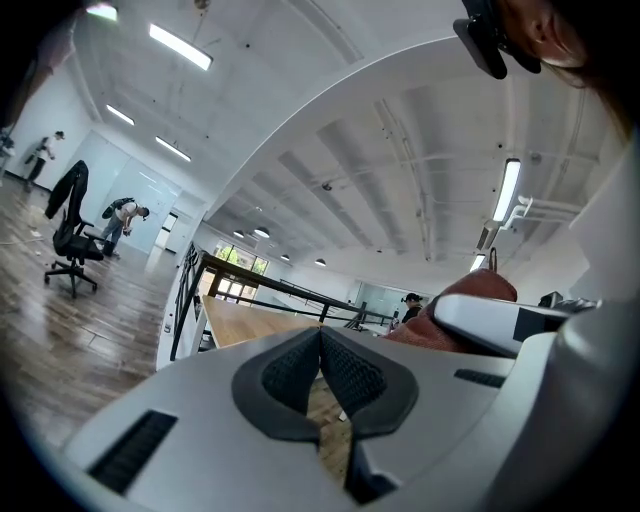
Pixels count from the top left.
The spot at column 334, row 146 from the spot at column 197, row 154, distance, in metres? 4.778 m.
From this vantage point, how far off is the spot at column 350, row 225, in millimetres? 5430 mm.
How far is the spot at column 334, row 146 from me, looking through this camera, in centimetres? 261.2 cm.
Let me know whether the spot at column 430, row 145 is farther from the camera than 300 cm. No.
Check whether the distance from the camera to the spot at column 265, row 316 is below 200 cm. Yes.
